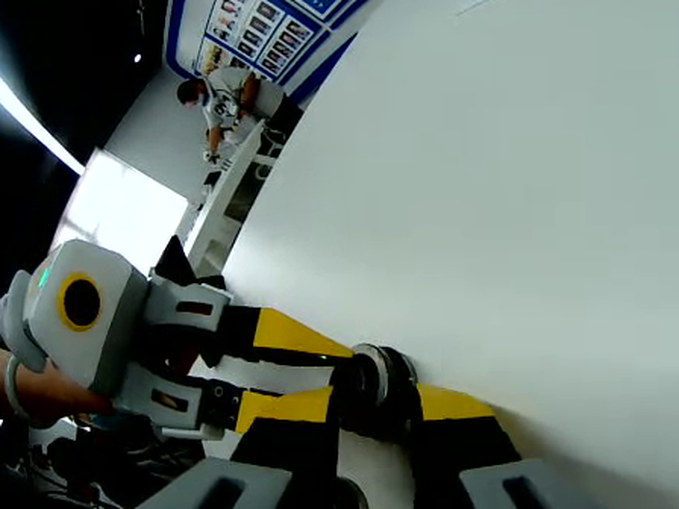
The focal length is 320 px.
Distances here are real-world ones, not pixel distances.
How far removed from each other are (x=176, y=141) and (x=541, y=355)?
169.61 inches

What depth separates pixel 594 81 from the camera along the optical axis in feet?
0.348

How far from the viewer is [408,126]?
0.243 m

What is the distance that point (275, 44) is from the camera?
253.5 centimetres

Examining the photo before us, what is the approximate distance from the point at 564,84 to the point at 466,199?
0.089 m

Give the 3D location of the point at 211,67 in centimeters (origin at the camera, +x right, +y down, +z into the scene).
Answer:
(-159.0, -217.6, 313.5)

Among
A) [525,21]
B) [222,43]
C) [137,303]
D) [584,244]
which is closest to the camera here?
[584,244]

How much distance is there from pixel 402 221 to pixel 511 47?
0.157 m

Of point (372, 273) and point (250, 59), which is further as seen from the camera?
point (250, 59)

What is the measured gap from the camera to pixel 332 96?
1.743ft

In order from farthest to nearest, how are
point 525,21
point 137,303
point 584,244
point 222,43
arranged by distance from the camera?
point 222,43 → point 525,21 → point 137,303 → point 584,244

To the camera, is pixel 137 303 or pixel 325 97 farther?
pixel 325 97

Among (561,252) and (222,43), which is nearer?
(561,252)

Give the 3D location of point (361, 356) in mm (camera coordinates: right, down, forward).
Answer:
(9, 45, 137)

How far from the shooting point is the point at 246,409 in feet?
0.410

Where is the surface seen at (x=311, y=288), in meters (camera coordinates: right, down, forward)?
(-0.022, 0.027, 0.254)

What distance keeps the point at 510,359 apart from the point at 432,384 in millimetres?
37

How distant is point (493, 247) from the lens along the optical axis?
0.130 m

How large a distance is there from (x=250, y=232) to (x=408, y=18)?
45.5 cm

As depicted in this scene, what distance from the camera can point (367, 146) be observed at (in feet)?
0.963

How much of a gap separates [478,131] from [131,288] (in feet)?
0.703

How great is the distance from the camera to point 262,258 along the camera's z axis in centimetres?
40.6

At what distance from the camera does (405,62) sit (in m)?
0.326
